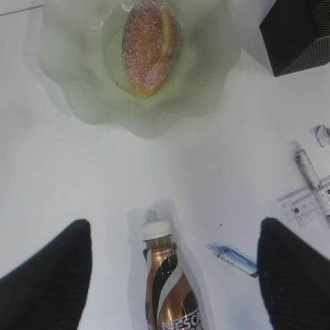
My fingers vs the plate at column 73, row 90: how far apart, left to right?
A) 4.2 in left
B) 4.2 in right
A)
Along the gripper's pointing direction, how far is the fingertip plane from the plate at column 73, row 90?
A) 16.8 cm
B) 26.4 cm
B)
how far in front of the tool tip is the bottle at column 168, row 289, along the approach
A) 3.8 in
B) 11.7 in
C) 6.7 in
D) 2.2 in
C)
